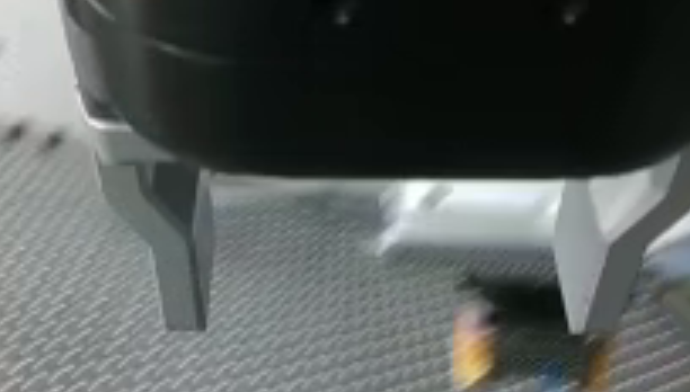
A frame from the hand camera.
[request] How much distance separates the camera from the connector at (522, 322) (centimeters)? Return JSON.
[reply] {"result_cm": 42.7}
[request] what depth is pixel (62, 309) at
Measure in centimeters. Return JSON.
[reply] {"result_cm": 58.0}
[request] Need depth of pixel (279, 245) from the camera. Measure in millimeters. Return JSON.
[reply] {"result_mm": 739}
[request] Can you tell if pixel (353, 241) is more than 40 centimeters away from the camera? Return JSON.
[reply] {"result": true}
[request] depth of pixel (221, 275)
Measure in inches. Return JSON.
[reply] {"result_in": 26.3}
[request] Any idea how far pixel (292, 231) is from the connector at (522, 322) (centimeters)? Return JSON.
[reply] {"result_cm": 35.9}
